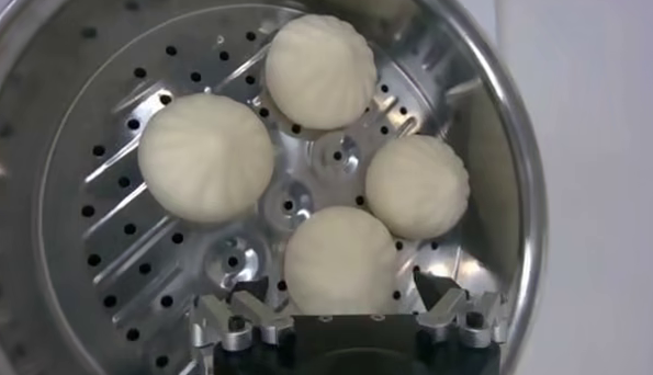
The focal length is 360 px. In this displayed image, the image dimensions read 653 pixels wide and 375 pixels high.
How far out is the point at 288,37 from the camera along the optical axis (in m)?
0.229

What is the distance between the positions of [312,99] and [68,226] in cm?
16.2

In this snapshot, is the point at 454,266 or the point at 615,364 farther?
the point at 615,364

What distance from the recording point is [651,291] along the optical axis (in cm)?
37.9

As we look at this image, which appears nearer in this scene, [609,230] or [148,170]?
[148,170]

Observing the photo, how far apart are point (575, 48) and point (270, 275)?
0.454 meters

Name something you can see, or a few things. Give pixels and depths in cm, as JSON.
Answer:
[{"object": "steamer", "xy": [509, 155], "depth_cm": 24.8}]

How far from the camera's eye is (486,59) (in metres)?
0.239

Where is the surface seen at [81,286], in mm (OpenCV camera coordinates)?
(-139, 56, 202)

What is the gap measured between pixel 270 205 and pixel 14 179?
138 millimetres

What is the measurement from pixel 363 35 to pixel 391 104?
0.056m

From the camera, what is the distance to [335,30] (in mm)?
230

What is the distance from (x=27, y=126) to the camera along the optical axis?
0.607ft

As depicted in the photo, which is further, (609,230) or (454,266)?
(609,230)

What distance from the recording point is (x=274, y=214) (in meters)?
0.248

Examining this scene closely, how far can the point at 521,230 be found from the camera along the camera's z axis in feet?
0.778

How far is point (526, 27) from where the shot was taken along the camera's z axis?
19.96 inches

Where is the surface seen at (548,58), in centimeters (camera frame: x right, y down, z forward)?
(28.8, -16.7, 47.1)
